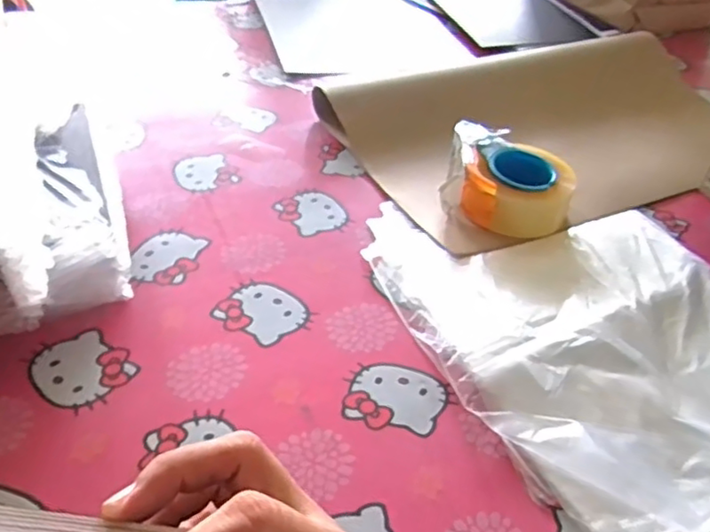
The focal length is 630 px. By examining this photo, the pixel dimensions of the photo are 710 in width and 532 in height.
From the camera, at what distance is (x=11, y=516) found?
19.7 cm

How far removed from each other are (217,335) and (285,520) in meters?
0.413

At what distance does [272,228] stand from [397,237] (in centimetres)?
14.0

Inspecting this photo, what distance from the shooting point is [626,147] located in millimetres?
865

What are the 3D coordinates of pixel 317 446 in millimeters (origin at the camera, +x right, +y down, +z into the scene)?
(-30, 144, 504)

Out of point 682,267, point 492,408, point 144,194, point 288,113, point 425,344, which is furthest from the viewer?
point 288,113

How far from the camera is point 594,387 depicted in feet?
1.787

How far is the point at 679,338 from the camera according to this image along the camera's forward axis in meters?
0.590

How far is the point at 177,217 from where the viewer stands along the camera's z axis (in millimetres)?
716

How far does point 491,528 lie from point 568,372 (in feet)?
0.531

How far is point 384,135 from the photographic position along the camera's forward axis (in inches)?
32.77

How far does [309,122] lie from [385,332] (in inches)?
16.15

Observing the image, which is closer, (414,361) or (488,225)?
(414,361)

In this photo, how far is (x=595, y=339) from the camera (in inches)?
22.49

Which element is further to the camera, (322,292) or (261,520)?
(322,292)

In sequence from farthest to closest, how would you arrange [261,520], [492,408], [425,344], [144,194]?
[144,194] → [425,344] → [492,408] → [261,520]

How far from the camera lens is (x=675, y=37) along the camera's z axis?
1.299 metres

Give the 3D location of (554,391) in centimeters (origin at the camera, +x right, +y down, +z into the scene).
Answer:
(17.1, 10.8, 53.0)

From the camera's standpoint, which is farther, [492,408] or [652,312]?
[652,312]

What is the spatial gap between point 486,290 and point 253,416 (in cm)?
25.7

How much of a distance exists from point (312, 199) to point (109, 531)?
0.579 metres

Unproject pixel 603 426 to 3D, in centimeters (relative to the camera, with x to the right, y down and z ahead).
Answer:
(20.7, 13.4, 51.3)

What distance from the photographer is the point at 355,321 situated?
60.7 centimetres
